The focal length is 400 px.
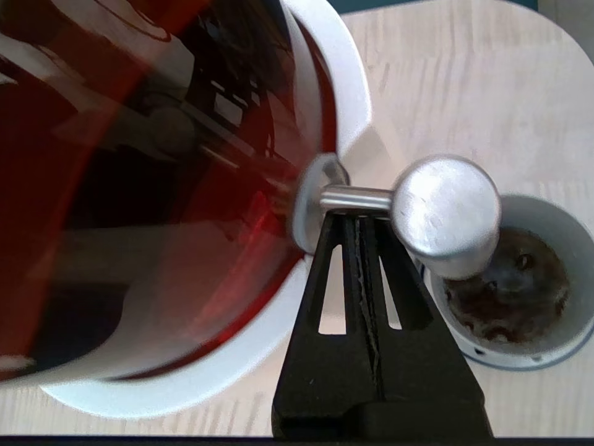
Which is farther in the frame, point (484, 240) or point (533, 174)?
point (533, 174)

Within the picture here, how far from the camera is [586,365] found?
28.0cm

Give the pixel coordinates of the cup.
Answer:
(539, 292)

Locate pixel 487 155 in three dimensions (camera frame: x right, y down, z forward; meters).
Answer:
(0.170, -0.061, 0.348)

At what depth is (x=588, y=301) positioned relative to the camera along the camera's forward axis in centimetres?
18.0

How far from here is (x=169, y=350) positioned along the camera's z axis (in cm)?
13.4

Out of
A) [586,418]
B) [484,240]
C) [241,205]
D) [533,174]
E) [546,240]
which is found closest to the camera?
[484,240]

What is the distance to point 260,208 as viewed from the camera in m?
0.12

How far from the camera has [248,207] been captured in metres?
0.12

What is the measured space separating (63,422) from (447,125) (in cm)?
53.5

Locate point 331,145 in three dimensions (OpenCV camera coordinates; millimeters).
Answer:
(12, -27, 141)

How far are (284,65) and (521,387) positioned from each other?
0.30m

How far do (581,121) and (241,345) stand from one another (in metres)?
0.34

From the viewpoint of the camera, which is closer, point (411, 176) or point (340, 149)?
point (411, 176)

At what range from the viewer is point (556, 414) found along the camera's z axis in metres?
0.28

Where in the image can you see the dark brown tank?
(73, 185)

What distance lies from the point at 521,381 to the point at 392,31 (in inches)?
13.56

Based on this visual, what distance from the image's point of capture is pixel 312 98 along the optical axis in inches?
5.48

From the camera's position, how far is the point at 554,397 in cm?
28.4
